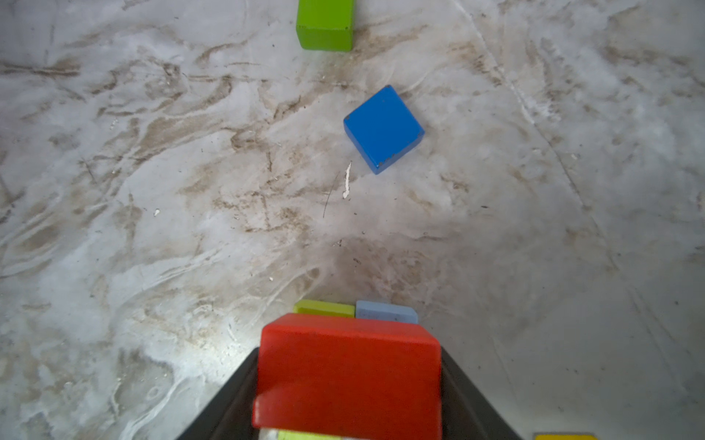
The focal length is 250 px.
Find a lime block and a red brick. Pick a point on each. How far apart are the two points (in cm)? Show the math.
Lime block: at (324, 308), depth: about 12.3 cm
Red brick: at (349, 375), depth: about 7.9 cm
Offset across the image: about 1.3 cm
Depth offset = 12.3 - 7.9 = 4.4 cm
Straight-line distance = sqrt(offset across the image^2 + depth offset^2) = sqrt(1.3^2 + 4.4^2) = 4.6 cm
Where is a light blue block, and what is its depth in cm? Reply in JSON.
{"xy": [384, 312], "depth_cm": 11.9}
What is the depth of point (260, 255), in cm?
13.6
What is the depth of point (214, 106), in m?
0.15
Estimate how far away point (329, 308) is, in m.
0.12
